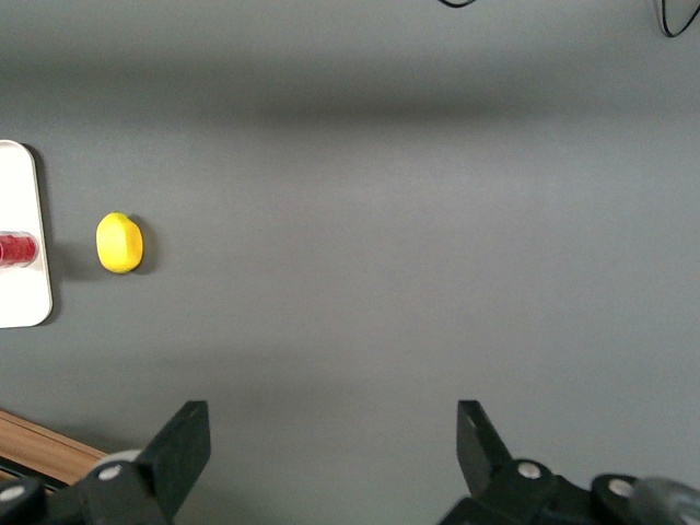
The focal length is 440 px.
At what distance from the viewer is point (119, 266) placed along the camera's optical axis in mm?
553

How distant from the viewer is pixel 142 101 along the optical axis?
22.15 inches

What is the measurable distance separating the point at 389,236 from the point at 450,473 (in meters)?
0.371

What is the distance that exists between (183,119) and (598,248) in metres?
0.580

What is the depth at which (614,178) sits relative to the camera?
58.4 cm

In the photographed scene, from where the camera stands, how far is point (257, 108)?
56.4 centimetres

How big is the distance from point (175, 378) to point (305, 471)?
229 millimetres

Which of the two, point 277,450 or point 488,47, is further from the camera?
point 277,450

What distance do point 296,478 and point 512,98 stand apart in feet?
1.985

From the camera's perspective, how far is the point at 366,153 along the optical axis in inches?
22.60

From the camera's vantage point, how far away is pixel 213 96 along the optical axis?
563 mm

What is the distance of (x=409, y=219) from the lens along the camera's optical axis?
23.04 inches

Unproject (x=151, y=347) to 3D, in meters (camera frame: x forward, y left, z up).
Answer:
(0.602, 0.283, -0.121)

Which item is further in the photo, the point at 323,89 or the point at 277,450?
the point at 277,450

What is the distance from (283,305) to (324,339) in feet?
0.241

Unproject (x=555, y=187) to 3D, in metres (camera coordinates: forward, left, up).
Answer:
(0.582, -0.265, 0.096)

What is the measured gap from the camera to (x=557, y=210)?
0.587 meters

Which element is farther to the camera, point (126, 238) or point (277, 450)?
point (277, 450)

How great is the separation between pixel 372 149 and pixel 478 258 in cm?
20.6

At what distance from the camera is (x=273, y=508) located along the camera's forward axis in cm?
63.9

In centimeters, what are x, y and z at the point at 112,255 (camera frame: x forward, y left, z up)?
(54.6, 30.6, 0.5)
